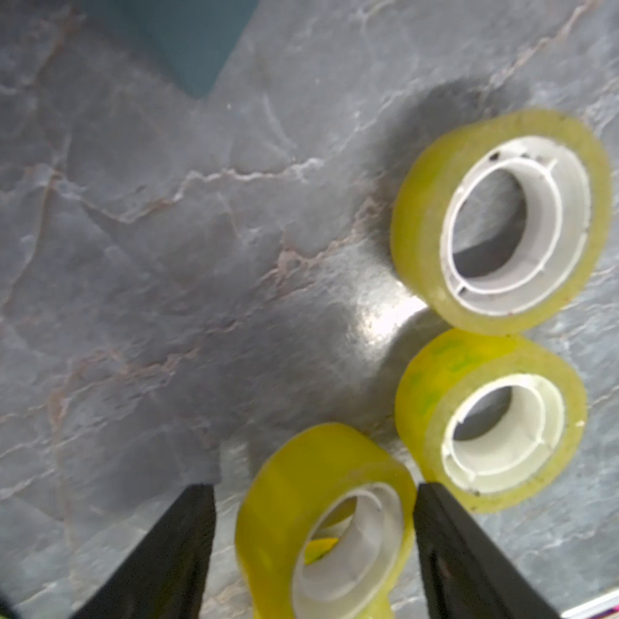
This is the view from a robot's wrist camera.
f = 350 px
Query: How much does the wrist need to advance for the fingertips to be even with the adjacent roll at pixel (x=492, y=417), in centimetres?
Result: Looks like 2.2 cm.
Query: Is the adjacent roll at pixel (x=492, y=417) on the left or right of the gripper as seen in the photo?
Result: Right for the adjacent roll at pixel (x=492, y=417).
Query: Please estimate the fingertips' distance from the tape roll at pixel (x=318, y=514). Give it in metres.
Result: 0.016 m.
